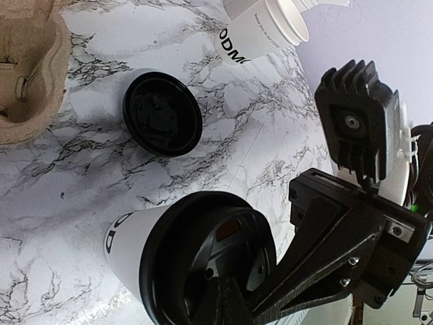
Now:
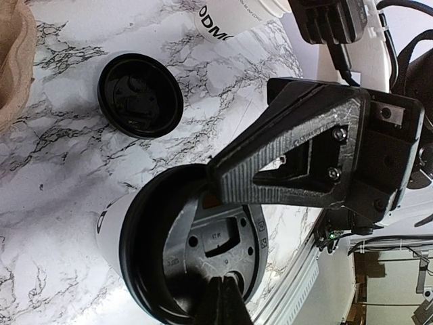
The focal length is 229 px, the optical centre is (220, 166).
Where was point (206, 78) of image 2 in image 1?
[223, 99]
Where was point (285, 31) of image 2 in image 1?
[298, 55]
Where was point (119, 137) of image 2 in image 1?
[140, 153]
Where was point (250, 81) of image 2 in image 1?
[263, 104]
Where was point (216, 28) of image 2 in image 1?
[235, 52]
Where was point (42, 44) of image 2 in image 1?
[70, 54]
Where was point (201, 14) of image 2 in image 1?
[221, 37]
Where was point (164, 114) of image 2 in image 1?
[184, 134]
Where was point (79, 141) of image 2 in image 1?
[101, 153]
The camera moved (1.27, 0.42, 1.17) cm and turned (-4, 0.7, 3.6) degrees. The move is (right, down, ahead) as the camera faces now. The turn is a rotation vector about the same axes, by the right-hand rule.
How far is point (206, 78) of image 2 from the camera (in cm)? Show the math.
Same point in image 1: (223, 99)
Lens distortion: too large to triangulate
Depth by eye ~ 29.4 cm
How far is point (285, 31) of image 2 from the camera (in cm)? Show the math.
Same point in image 1: (298, 55)
Lens distortion: too large to triangulate
Depth by eye ~ 58.0 cm
